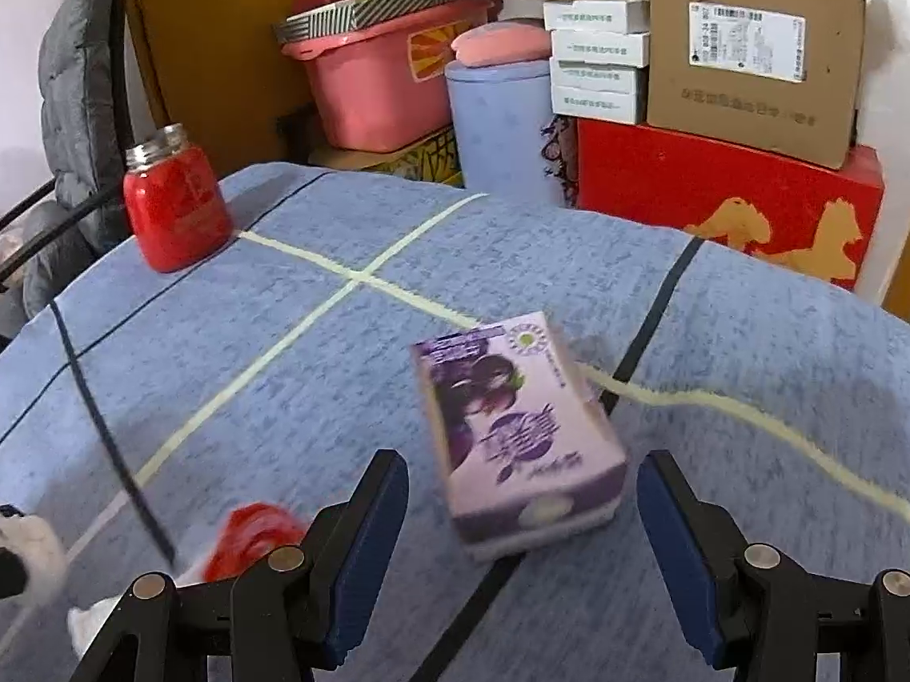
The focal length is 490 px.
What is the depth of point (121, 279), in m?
0.31
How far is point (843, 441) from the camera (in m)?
0.16
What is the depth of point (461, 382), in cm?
15.4
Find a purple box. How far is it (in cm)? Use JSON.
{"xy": [529, 449], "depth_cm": 13.5}
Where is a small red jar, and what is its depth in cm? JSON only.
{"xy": [178, 214], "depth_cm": 29.0}
